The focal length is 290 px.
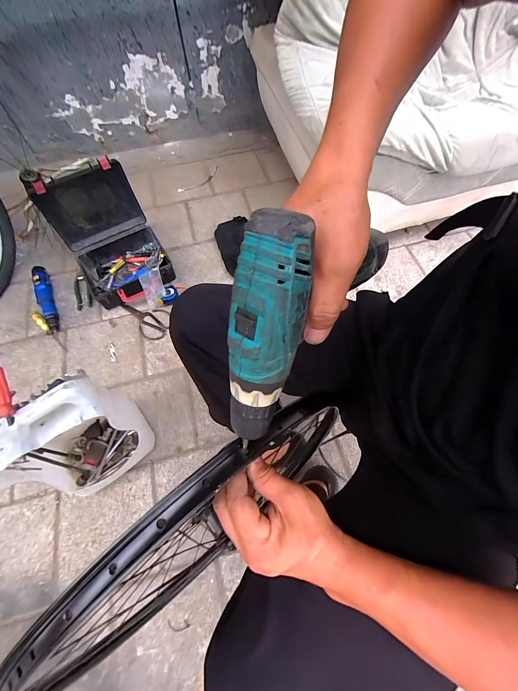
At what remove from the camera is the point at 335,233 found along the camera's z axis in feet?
0.66

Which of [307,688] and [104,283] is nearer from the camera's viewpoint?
[307,688]

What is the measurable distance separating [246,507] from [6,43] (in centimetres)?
146.9

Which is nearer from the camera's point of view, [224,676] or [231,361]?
[231,361]

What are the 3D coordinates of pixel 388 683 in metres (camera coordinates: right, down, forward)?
(0.118, 0.308, 0.264)

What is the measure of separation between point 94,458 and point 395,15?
90.9 centimetres

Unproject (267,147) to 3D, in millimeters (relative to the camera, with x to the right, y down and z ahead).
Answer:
(37, -901, 1321)

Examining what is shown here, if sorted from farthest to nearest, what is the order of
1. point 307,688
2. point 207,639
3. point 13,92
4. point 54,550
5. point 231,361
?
point 13,92 → point 54,550 → point 207,639 → point 307,688 → point 231,361

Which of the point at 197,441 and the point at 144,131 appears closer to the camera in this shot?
the point at 197,441

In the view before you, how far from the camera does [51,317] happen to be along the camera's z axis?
0.94 metres

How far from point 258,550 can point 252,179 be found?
4.229 feet

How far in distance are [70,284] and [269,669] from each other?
3.717 ft

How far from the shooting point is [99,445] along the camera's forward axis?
0.76m

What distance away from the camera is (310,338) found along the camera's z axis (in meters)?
0.24

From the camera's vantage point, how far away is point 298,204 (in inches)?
8.45

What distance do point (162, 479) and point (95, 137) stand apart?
131.3 cm

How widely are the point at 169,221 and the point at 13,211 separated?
1.916 ft

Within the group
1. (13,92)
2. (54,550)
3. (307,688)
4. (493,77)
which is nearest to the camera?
(307,688)

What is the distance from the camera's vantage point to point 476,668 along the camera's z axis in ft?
0.73

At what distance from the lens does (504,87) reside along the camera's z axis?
0.84m

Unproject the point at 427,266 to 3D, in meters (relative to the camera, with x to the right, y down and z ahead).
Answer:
(0.607, -0.285, 1.046)

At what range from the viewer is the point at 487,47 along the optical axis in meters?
0.89

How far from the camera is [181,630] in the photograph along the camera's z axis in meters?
0.63
